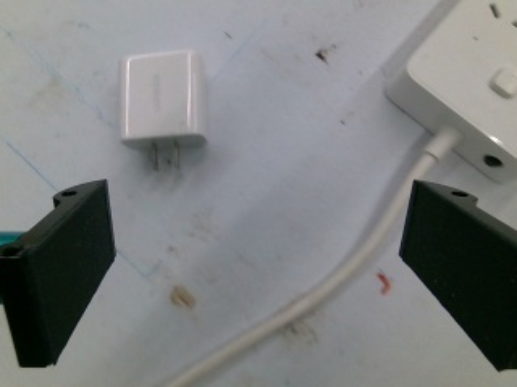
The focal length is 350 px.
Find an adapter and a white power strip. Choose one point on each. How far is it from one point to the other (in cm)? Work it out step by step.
Adapter: at (163, 99), depth ≈ 19.0 cm
White power strip: at (498, 81), depth ≈ 16.8 cm
Offset across the image ≈ 16.5 cm
Depth offset = 19.0 − 16.8 = 2.2 cm
Total distance = √(offset across the image² + depth offset²) = √(16.5² + 2.2²) = 16.6 cm
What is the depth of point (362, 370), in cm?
18.9
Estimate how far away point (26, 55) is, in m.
0.231
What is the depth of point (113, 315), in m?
0.206
